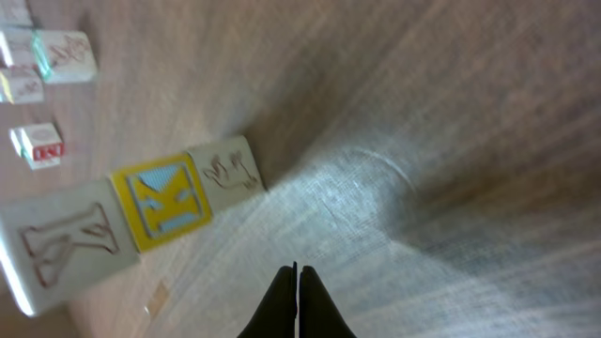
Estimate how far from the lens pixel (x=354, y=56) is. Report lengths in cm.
about 9.8 centimeters
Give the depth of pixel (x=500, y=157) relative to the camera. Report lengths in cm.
about 7.9 centimeters
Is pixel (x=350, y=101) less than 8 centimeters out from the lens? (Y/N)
N
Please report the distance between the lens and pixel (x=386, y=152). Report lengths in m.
about 0.099 meters
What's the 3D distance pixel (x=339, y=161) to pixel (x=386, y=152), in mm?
about 19 millimeters
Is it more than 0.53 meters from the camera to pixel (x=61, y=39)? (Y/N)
N
